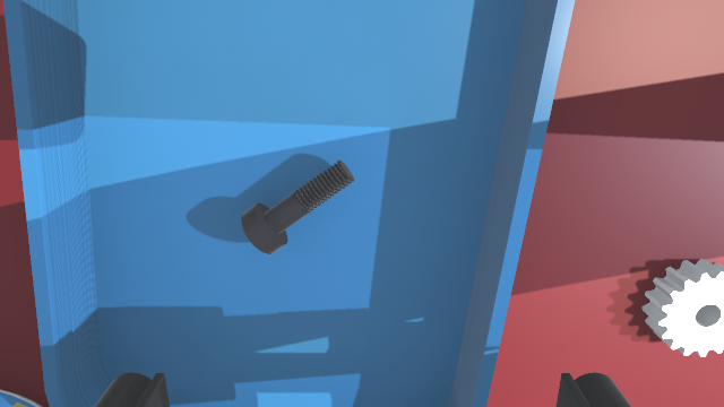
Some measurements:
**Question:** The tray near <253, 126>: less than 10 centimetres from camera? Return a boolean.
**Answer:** false

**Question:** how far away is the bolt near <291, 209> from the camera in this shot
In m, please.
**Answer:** approx. 0.140 metres

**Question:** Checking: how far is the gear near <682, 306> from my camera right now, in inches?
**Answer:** approx. 6.1 inches

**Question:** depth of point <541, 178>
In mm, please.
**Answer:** approx. 152 millimetres

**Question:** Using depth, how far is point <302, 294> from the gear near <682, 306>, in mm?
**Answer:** approx. 124 millimetres

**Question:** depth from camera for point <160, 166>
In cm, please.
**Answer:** approx. 14.8 centimetres

